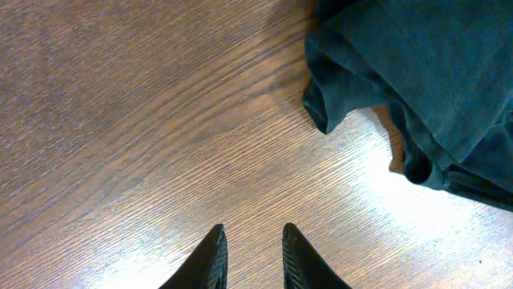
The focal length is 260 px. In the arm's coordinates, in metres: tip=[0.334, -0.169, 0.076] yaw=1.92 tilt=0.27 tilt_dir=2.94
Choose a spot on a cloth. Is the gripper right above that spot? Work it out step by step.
Cloth: pixel (412, 54)
Spot straight below the gripper: (237, 166)
Offset right in the image ≈ 0.099 m
Offset up in the image ≈ 0.073 m
Image right, in the arm's axes = (cos(yaw), sin(yaw)) = (cos(1.92), sin(1.92)) = (-0.342, 0.940)
Image up, in the arm's axes = (-sin(yaw), cos(yaw)) = (-0.940, -0.342)
Move = offset right * image right + offset up * image up = 0.099 * (-0.342, 0.940) + 0.073 * (-0.940, -0.342) = (-0.102, 0.068) m
Goal = tip + move = (0.334, -0.169) + (-0.102, 0.068) = (0.232, -0.101) m
Length of the move = sqrt((-0.102)^2 + 0.068^2) = 0.123 m
Lined up (within 0.02 m)? 0.123 >= 0.02, so no
